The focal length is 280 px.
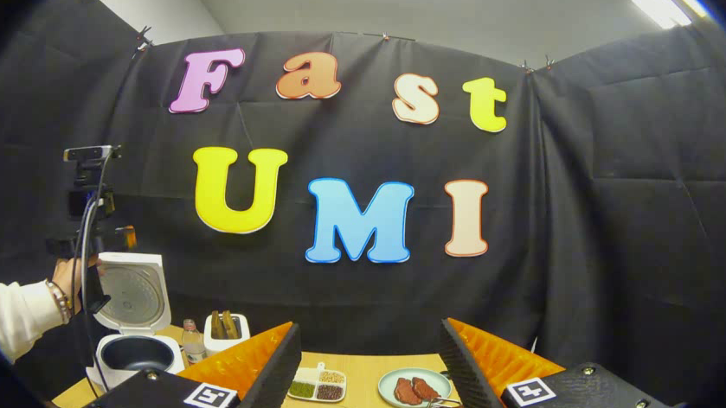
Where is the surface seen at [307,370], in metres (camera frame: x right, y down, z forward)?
(-0.167, 0.561, 0.675)

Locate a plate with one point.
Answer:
(388, 391)

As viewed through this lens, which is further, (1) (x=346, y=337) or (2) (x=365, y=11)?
(2) (x=365, y=11)

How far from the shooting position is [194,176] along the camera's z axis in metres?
0.810

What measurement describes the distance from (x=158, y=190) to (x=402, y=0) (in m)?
2.310

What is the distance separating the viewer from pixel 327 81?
0.893 m

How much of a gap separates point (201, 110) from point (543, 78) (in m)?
1.428

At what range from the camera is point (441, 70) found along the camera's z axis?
0.987 m

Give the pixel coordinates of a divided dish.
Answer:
(318, 385)

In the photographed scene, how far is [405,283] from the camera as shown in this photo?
952 millimetres

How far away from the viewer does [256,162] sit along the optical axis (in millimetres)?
853

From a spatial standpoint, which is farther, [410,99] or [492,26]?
[492,26]

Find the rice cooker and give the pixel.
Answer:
(132, 355)

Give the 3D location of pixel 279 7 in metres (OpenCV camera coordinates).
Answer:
(-0.733, -1.964, 1.754)

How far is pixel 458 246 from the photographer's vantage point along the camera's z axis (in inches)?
38.43

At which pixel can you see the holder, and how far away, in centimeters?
(227, 331), 59.2 centimeters

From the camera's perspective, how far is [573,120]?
0.798 meters

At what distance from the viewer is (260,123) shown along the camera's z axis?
853 mm

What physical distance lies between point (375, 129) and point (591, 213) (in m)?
0.852

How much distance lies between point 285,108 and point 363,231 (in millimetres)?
549

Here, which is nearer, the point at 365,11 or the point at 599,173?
the point at 599,173
